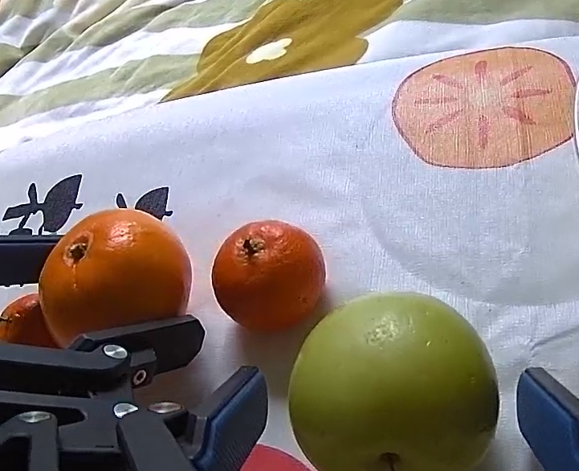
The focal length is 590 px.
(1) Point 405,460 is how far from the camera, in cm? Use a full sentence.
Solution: Point 405,460 is at a depth of 12.0cm.
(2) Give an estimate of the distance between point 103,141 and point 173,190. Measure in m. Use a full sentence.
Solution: Measured point to point, point 103,141 and point 173,190 are 0.079m apart.
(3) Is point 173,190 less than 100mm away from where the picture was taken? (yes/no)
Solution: No.
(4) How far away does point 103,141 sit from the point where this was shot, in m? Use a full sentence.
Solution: The depth of point 103,141 is 0.329m.
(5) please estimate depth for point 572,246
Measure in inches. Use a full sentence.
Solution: Point 572,246 appears at a camera distance of 7.3in.
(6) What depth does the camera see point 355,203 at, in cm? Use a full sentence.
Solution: Seen from the camera, point 355,203 lies at a depth of 23.3cm.
